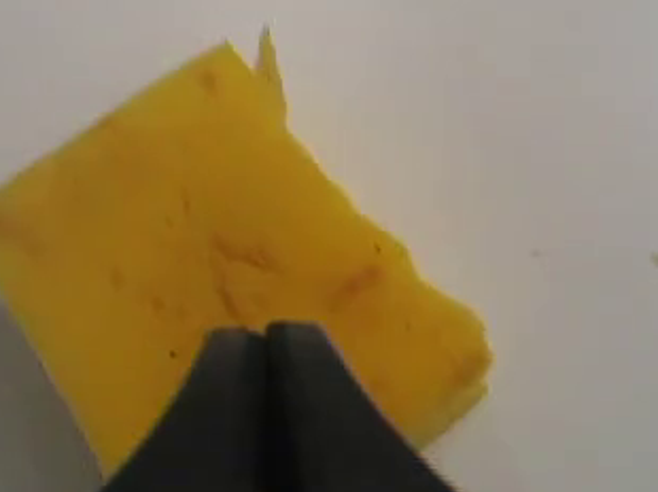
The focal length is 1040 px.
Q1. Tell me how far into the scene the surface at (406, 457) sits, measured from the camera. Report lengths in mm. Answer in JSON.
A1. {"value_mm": 87}

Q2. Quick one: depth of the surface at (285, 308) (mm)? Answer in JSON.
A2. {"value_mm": 275}

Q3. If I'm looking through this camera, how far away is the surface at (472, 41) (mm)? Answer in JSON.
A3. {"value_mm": 361}

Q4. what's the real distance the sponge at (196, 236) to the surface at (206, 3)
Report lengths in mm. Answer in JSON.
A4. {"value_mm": 129}

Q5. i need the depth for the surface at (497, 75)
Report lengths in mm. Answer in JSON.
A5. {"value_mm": 356}

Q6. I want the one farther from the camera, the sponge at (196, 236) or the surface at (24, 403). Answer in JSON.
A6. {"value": "surface at (24, 403)"}

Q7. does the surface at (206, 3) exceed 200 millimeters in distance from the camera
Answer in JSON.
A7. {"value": true}

